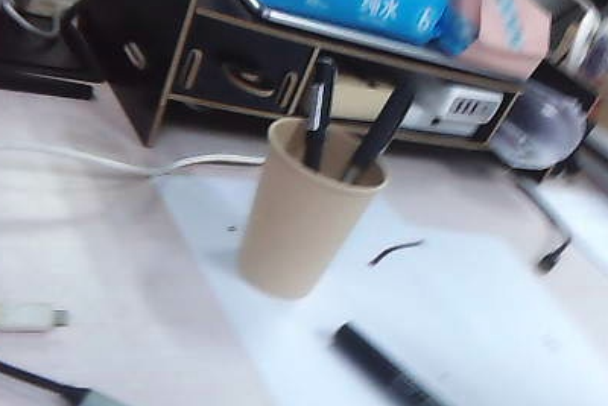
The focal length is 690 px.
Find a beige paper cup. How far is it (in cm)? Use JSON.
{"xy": [307, 213], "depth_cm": 38.6}
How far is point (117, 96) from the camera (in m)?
0.548
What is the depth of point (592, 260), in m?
0.678
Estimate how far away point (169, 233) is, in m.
0.436
